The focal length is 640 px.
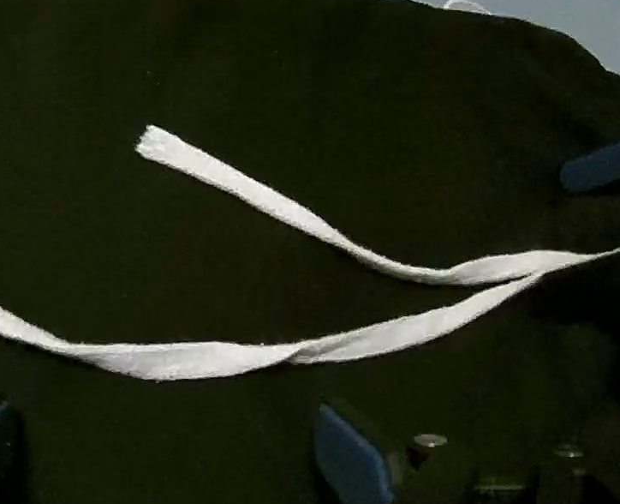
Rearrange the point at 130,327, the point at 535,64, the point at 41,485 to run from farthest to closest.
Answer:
1. the point at 535,64
2. the point at 130,327
3. the point at 41,485

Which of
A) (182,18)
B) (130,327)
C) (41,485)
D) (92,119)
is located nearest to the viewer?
(41,485)

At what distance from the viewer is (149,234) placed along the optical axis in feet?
0.599

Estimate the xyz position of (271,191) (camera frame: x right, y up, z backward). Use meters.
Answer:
(-0.012, 0.019, -0.200)

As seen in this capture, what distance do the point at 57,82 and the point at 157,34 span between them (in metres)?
0.047

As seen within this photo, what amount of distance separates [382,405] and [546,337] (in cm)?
7.1

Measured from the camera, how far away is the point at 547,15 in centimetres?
43.3

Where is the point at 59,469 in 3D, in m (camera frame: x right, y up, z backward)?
(-0.059, -0.053, -0.138)

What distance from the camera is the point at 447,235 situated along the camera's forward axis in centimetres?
21.8

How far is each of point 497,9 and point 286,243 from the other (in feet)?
0.991

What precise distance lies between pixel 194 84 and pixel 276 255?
0.246 ft

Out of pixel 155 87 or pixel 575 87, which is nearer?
pixel 155 87

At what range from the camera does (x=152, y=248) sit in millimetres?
180

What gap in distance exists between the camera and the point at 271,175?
208mm

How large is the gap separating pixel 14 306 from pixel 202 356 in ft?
0.173

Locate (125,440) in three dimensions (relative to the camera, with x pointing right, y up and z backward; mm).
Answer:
(-45, -47, -148)

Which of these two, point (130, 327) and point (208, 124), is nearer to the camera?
point (130, 327)

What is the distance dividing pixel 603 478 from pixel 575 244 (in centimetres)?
15.6

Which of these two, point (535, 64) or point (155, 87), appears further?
point (535, 64)

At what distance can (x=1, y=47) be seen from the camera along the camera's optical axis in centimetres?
20.2

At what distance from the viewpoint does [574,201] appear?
0.251 meters

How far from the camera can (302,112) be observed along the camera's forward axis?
0.231 m

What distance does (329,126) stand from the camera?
0.757 ft
